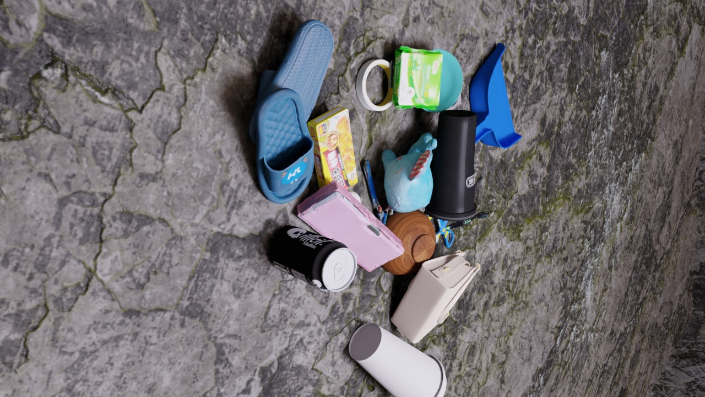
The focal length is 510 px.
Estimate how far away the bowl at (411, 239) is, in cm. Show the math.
Edge pixels: (408, 212), (408, 274)
Actual size across the line of sight ≈ 12.8 cm
Size in the image = 274 - 212 = 62 px
Depth = focal length · actual size / size in the image = 510 · 12.8 / 62 = 105.3 cm
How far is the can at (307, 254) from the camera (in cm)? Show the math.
Edge pixels: (269, 240), (355, 275)
Actual size across the line of sight ≈ 15.2 cm
Size in the image = √((355 - 269)² + (275 - 240)²) = 93 px
Depth = focal length · actual size / size in the image = 510 · 15.2 / 93 = 83.4 cm
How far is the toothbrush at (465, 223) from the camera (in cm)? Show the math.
Edge pixels: (436, 224), (488, 216)
Actual size across the line of sight ≈ 12.6 cm
Size in the image = √((488 - 436)² + (224 - 216)²) = 53 px
Depth = focal length · actual size / size in the image = 510 · 12.6 / 53 = 121.2 cm
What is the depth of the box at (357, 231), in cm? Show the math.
Edge pixels: (312, 194), (389, 261)
Actual size across the line of sight ≈ 18.7 cm
Size in the image = √((389 - 312)² + (261 - 194)²) = 102 px
Depth = focal length · actual size / size in the image = 510 · 18.7 / 102 = 93.5 cm
